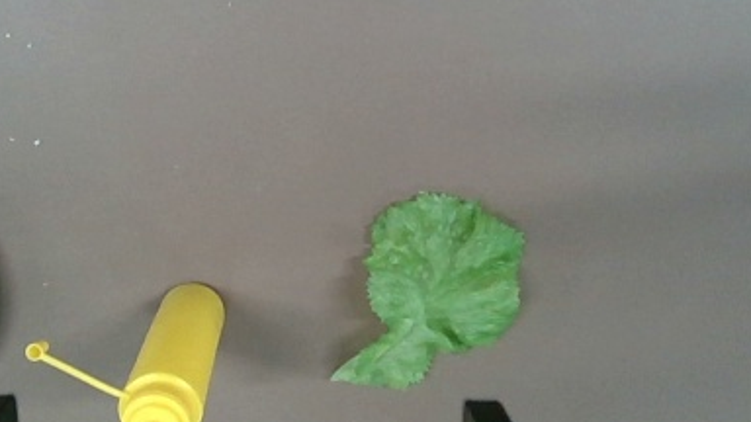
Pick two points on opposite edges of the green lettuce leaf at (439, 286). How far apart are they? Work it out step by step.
Physical size ~ 14.1 cm
Endpoints: (415, 382), (462, 201)
Size in the image = sqrt((462 - 415)**2 + (382 - 201)**2) = 187 px
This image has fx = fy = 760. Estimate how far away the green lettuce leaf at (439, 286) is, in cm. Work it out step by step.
Depth = focal length * physical size / size in the image = 760 * 14.1 / 187 = 57.3 cm
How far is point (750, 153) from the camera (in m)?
0.53
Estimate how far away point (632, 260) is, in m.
0.54
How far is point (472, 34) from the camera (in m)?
0.52
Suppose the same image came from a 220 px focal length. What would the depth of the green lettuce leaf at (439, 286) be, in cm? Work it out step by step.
Depth = focal length * physical size / size in the image = 220 * 14.1 / 187 = 16.6 cm
